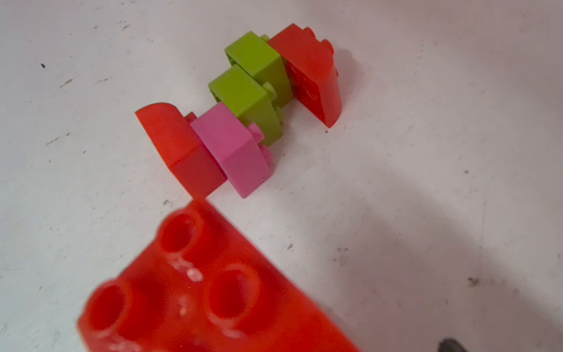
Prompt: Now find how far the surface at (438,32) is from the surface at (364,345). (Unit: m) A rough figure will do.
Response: 0.17 metres

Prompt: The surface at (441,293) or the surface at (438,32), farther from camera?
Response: the surface at (438,32)

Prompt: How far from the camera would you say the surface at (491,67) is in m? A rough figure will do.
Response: 0.20 metres

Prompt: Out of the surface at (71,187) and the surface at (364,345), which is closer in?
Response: the surface at (364,345)

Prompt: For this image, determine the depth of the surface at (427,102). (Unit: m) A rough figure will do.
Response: 0.20 metres

